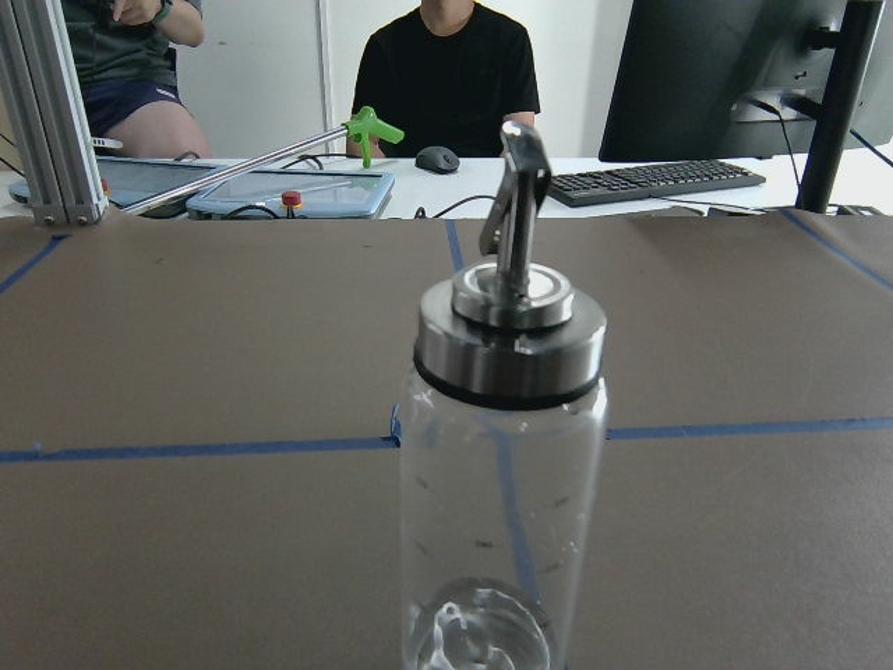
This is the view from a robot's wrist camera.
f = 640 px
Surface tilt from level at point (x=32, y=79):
90°
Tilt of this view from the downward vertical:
61°
